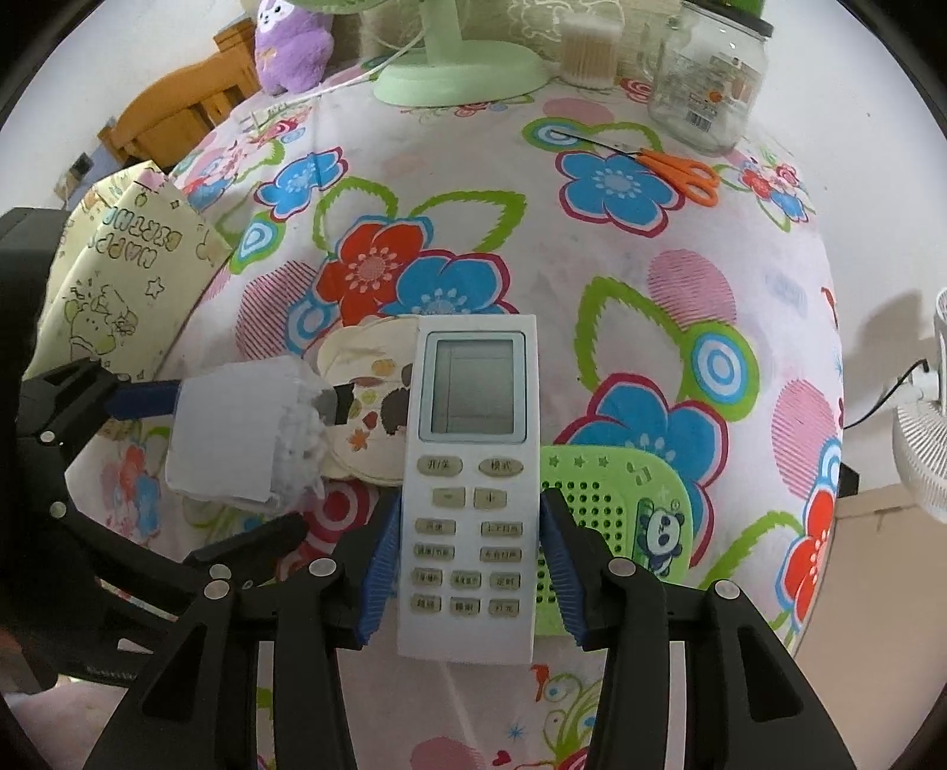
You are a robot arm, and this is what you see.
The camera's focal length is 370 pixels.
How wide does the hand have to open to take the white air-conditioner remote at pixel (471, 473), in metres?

0.04 metres

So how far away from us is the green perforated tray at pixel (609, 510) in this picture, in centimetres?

12 centimetres

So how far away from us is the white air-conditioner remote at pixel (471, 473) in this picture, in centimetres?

11 centimetres

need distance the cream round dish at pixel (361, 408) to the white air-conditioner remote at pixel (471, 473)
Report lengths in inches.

2 inches

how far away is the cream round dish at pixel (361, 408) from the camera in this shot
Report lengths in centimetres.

14 centimetres

